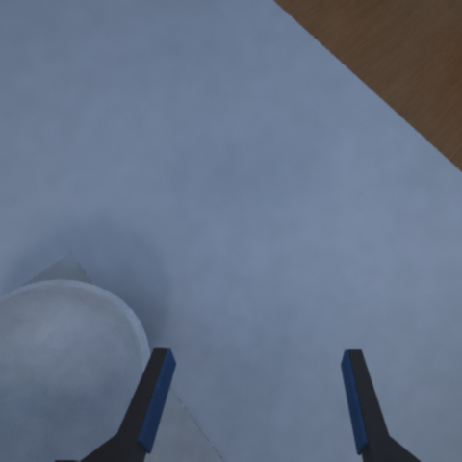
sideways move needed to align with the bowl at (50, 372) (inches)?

6.0 inches left

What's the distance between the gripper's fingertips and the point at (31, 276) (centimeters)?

20.2 centimeters

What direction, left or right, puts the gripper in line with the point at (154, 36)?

left

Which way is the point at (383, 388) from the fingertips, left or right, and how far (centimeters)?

9.5 centimeters right

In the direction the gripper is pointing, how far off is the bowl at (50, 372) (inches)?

1.3 inches

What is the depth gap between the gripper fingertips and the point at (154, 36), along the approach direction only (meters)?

0.259 meters

